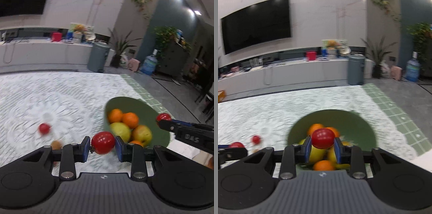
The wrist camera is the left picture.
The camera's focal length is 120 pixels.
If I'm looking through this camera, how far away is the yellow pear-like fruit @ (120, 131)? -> 28.5 cm
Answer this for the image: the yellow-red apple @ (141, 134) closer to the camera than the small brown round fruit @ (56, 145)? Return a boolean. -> false
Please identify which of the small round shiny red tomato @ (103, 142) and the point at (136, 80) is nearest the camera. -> the small round shiny red tomato @ (103, 142)
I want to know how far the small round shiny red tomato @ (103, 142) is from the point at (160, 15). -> 290.1 cm
